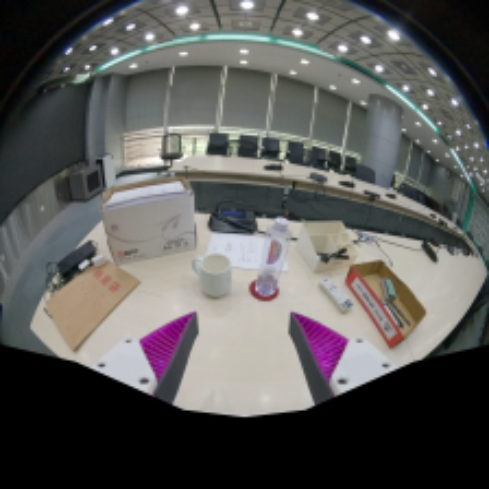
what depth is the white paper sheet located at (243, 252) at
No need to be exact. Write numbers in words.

Seventy-one centimetres

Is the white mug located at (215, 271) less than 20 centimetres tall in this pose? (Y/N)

Y

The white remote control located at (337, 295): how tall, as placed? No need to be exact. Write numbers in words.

Three centimetres

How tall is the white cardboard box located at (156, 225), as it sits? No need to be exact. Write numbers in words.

Twenty-one centimetres

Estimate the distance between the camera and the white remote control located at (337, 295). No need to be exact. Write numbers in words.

Fifty-four centimetres

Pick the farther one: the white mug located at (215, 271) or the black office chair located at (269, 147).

The black office chair

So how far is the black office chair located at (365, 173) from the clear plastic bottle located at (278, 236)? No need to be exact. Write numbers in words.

Three hundred sixty-five centimetres

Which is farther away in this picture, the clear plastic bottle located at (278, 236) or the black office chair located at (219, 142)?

The black office chair

